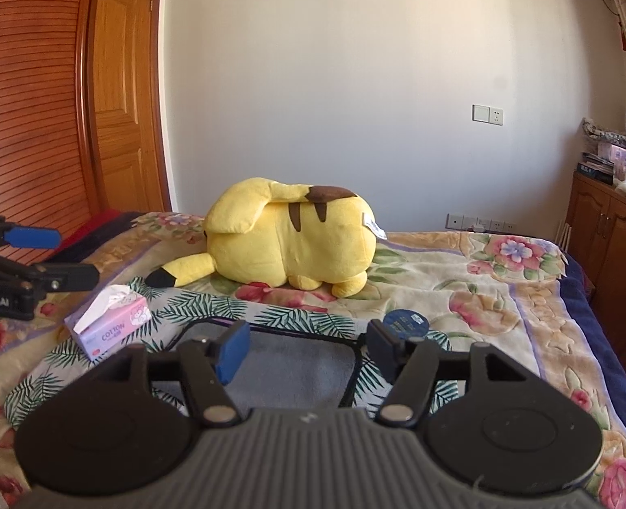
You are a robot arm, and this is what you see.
Checking the pink tissue box at pixel (111, 320) against the spot at (422, 203), the farther from the camera turns out to be the spot at (422, 203).
Measured from the camera, the wooden door at pixel (121, 110) is 1.31 metres away.
The z-distance from the camera to the spot at (148, 50) is 1.35 metres.
The z-distance from the camera to the spot at (198, 21) is 1.32 metres.
As the crow flies, the pink tissue box at pixel (111, 320) to the wooden door at pixel (121, 110) is 1.49 metres.
From where the picture was taken, the spot at (153, 69) is about 1.43 metres away.
From the lens, the spot at (250, 11) is about 1.25 metres away.
Of the spot at (519, 98) and the spot at (148, 98), the more remote from the camera is the spot at (148, 98).
